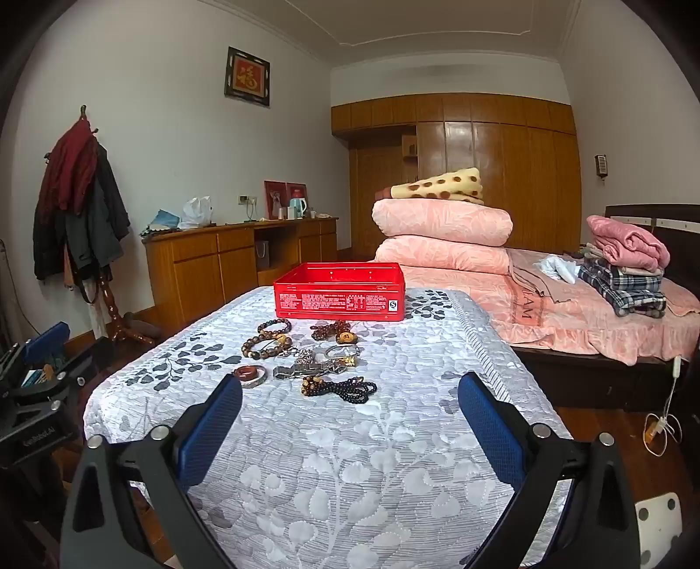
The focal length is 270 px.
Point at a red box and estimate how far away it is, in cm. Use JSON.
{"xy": [339, 291], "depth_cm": 48.1}
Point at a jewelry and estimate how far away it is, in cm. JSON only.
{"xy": [302, 358], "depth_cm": 35.6}
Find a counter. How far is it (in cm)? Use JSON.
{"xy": [350, 460], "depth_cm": 19.1}
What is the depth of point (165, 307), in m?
1.647
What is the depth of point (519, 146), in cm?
261.1
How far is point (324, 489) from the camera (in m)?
0.164
